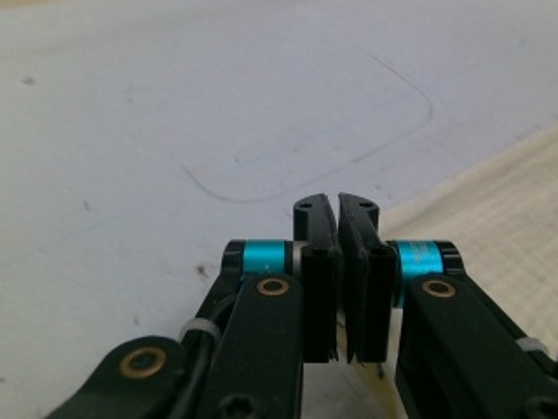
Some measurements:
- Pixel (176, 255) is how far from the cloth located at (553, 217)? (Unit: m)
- roughly 0.166 m
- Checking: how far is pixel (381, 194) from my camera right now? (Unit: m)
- roughly 0.169 m
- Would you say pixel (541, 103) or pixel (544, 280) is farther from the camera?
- pixel (541, 103)
